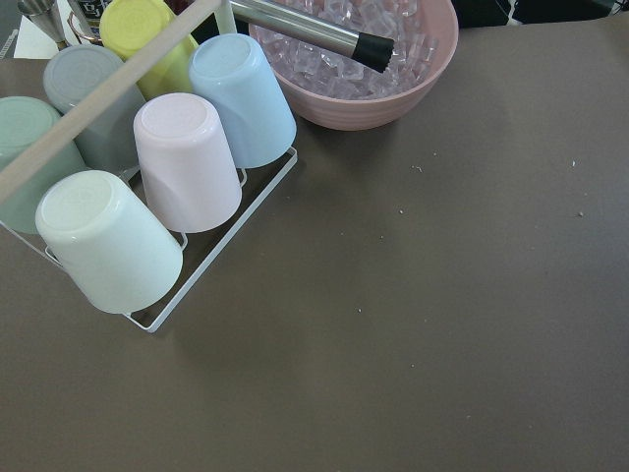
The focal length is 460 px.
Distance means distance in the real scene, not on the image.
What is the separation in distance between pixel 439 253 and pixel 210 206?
0.749 feet

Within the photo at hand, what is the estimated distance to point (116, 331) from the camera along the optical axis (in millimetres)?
411

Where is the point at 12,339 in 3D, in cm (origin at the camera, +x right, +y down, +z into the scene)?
(-27.1, 9.1, 40.8)

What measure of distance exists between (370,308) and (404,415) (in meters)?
0.096

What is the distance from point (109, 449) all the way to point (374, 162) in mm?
361

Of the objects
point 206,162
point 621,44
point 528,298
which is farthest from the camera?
point 621,44

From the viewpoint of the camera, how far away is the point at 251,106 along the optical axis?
333 millimetres

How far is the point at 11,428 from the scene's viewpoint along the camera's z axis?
379 millimetres

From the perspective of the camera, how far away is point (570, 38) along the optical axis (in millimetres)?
557

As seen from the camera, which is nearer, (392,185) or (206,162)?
(206,162)

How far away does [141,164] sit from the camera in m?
0.314

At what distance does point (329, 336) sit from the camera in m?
0.411

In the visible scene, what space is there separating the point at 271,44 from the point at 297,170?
12.5 centimetres

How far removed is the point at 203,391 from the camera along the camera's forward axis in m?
0.392

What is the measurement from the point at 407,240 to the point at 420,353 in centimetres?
10.9

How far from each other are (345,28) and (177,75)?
16.8 cm

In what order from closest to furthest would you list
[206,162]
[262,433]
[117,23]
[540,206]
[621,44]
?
[206,162] < [117,23] < [262,433] < [540,206] < [621,44]

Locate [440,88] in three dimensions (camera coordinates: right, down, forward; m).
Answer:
(0.144, -0.173, 0.525)

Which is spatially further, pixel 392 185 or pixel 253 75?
pixel 392 185

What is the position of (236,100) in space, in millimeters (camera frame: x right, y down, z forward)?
(-56, -98, 325)

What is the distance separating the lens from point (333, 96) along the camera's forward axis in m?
0.451

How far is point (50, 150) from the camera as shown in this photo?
28.5 cm

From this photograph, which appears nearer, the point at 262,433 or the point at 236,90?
the point at 236,90
